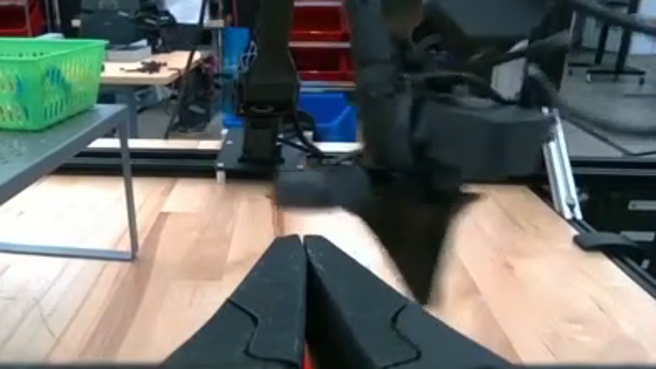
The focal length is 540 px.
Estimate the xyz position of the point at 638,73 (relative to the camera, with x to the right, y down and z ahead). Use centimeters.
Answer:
(276.5, -100.5, 519.6)

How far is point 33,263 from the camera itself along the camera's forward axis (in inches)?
19.52

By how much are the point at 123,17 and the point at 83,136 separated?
2317 mm

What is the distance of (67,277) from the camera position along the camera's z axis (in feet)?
1.567

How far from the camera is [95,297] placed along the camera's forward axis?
0.449 m

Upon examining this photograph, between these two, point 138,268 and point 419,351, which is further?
point 138,268

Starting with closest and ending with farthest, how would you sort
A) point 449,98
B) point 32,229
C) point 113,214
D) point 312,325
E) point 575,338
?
point 312,325 → point 449,98 → point 575,338 → point 32,229 → point 113,214

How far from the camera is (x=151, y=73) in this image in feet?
6.289

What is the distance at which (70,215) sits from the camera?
60.1 cm

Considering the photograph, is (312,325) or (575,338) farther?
(575,338)

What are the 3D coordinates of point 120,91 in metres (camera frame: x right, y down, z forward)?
(-0.841, -0.375, 2.071)

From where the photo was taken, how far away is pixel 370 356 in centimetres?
6.4

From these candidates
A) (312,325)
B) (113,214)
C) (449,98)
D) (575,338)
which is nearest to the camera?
(312,325)

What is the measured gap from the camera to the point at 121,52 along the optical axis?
86.84 inches

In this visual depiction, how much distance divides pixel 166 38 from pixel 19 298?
2.274m

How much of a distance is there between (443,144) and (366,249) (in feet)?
0.906

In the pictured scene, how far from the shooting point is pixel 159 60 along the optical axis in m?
2.216

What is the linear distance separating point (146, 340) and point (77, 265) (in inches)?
5.81

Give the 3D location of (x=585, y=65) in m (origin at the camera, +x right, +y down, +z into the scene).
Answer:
(2.352, -1.108, 5.274)

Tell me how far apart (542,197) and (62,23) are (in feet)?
14.155

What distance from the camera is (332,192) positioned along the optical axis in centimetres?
28.6

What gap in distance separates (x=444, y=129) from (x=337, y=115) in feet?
6.033

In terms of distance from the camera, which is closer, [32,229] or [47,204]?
[32,229]
